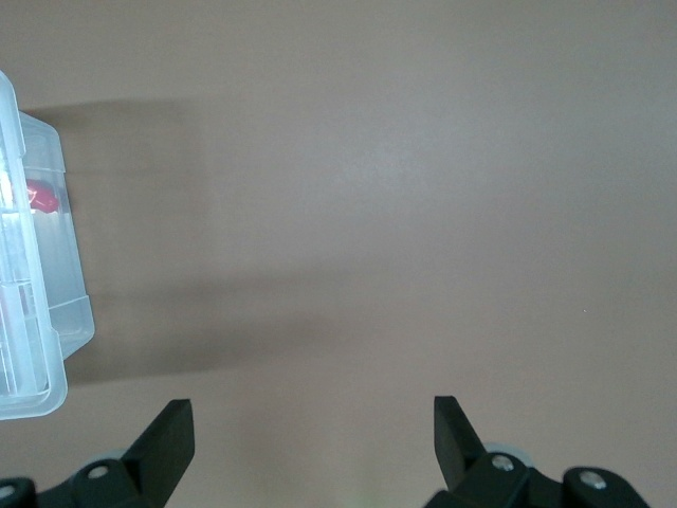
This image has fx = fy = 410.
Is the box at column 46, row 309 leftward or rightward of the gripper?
Left
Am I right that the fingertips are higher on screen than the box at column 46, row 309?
No
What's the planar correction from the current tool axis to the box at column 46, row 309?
Left by 32.2 centimeters, down by 3.6 centimeters
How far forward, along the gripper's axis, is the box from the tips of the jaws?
29.8 centimeters
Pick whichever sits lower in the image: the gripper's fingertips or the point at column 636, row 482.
The point at column 636, row 482
